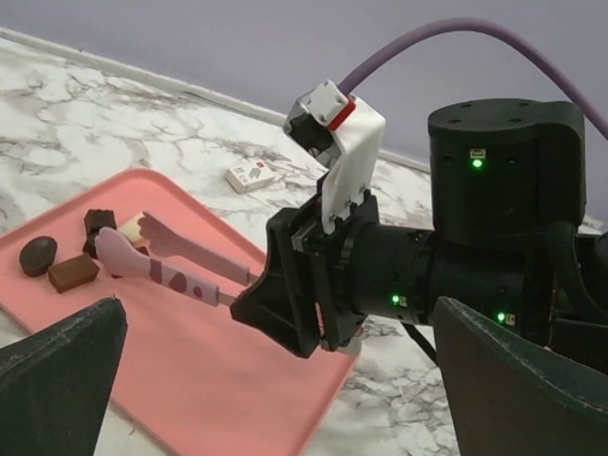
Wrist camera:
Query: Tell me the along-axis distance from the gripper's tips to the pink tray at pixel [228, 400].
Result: 98 mm more.
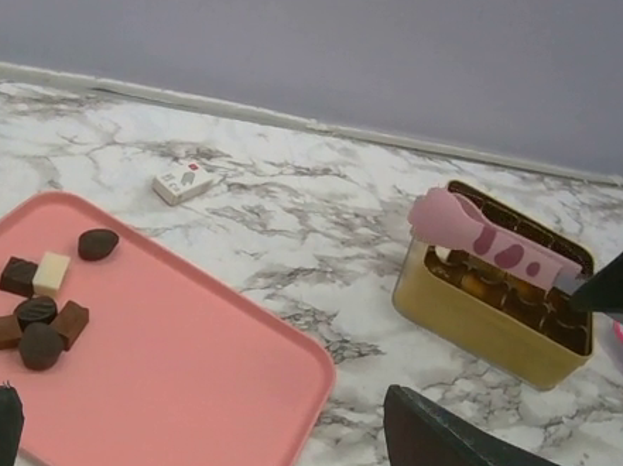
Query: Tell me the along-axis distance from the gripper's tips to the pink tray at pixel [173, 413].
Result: 161 mm more.
